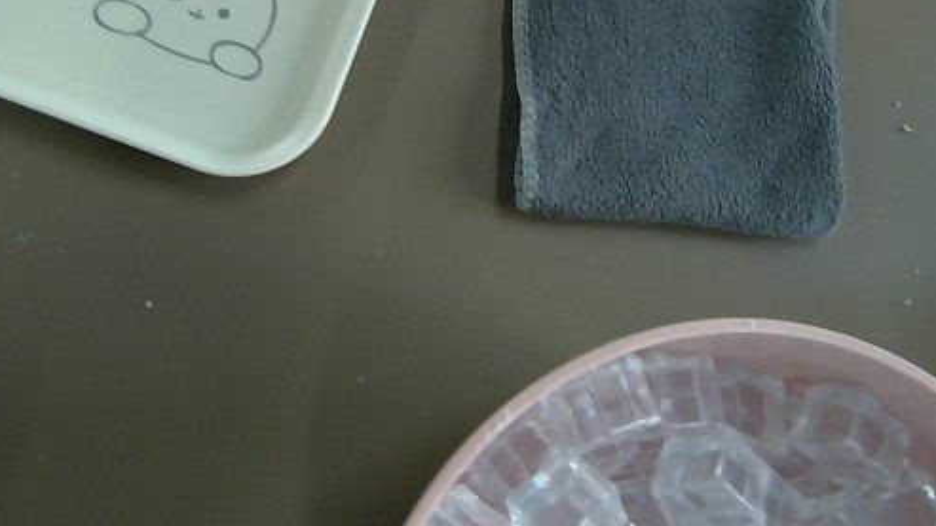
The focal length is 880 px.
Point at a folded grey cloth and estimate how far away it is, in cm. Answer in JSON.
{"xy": [680, 76], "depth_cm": 32.7}
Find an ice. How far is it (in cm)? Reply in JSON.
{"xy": [712, 485], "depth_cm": 25.2}
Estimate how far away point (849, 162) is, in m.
0.34
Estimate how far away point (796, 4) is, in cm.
33.2
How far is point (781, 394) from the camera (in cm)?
24.9
